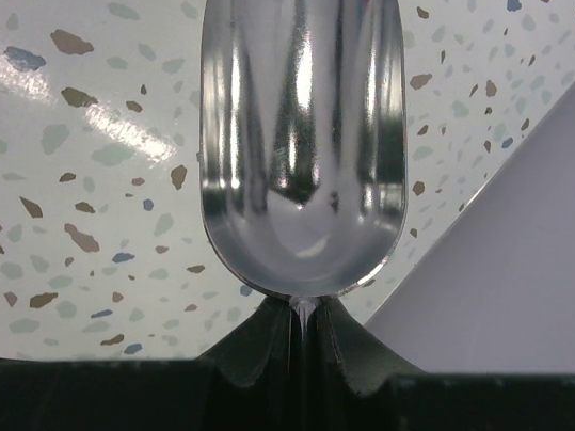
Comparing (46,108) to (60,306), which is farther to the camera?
(60,306)

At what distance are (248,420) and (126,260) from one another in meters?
0.31

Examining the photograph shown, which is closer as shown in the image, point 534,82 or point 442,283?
point 534,82

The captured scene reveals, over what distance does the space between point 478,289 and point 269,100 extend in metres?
0.45

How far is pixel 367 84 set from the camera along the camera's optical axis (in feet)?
0.38

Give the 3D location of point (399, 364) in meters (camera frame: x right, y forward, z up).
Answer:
(0.021, 0.076, -0.028)

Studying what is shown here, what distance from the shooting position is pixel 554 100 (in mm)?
444

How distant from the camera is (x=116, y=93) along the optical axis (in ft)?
0.88

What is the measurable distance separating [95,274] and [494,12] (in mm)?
390

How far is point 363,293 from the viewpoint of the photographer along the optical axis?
0.48 metres

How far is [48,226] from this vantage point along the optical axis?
0.29 metres

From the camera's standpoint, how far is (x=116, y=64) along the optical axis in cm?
26.0

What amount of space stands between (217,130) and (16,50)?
0.19 meters

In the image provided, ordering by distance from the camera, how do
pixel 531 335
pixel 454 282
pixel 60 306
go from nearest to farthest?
pixel 60 306
pixel 531 335
pixel 454 282

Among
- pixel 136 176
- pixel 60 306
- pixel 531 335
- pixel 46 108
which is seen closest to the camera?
pixel 46 108

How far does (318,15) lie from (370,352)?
85 millimetres

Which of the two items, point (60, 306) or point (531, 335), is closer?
point (60, 306)

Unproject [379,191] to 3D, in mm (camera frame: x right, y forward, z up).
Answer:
(25, 115, 7)

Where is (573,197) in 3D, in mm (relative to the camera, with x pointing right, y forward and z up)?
(312, 441, 19)

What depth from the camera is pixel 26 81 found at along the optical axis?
9.69 inches

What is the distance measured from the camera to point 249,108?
0.374 feet

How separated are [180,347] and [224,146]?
338 mm

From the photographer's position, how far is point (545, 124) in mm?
473
